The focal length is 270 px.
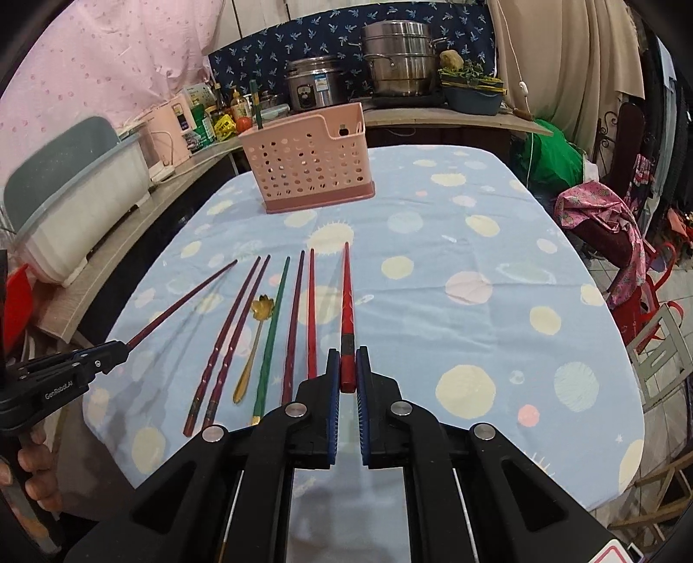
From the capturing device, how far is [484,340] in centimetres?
20.8

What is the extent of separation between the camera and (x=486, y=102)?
0.651 metres

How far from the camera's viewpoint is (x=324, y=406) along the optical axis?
0.076 meters

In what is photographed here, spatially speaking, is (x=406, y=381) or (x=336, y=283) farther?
(x=336, y=283)

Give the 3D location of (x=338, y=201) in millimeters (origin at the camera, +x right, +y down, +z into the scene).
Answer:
(-16, -140, 406)

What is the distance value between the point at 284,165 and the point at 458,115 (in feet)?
2.230

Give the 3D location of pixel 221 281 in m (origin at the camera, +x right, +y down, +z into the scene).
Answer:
(-0.169, -0.012, 0.329)

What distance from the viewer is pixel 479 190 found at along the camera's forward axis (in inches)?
14.69

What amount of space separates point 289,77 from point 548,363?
4.031 ft

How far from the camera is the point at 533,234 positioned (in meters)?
0.286

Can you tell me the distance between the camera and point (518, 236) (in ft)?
0.941

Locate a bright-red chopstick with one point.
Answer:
(347, 295)

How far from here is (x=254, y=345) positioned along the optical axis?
0.820ft

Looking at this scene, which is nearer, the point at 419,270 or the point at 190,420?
the point at 190,420

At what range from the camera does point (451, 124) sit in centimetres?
73.2

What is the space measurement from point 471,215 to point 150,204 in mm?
662

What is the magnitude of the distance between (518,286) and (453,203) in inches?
6.67

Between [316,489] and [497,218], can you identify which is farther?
[497,218]
